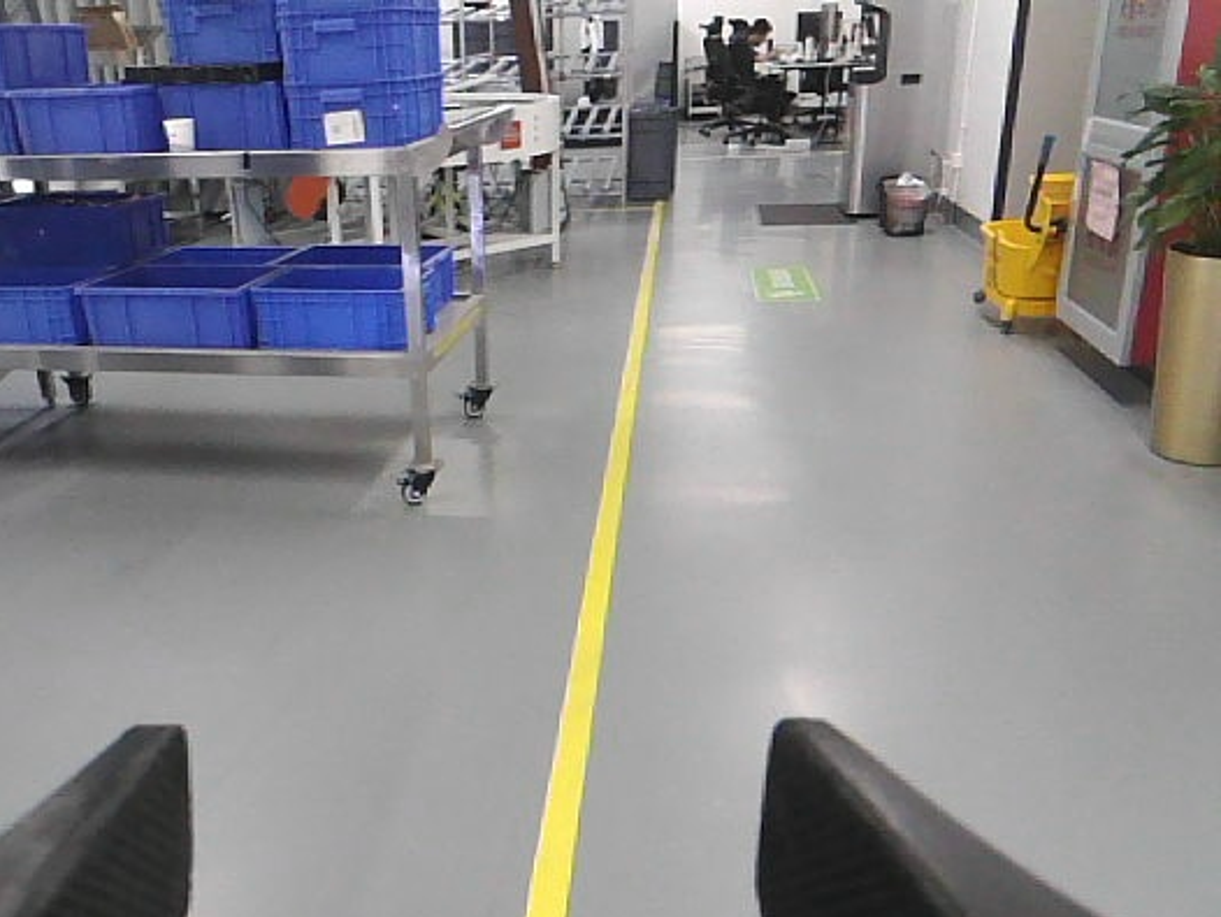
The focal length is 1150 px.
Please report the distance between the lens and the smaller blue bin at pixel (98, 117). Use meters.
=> It's roughly 2.845 m from the lens.
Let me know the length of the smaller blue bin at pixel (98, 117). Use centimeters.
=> That's around 37.2 cm.
